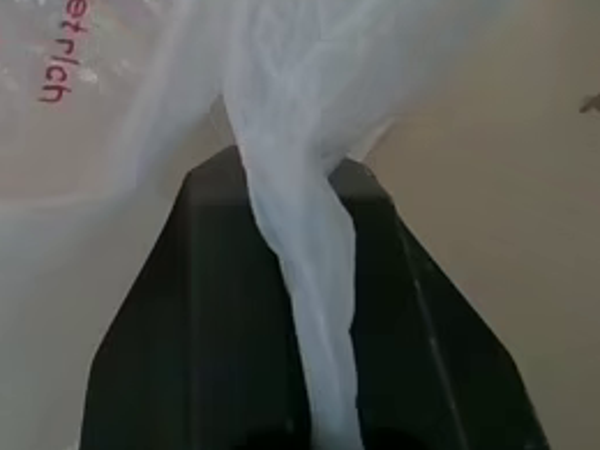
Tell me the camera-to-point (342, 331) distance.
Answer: 6.5 centimeters.
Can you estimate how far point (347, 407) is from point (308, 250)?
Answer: 1.1 centimeters.
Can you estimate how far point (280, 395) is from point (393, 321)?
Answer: 1.0 centimeters.
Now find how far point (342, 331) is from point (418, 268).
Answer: 0.8 centimeters.
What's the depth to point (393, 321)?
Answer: 6.6 centimeters.
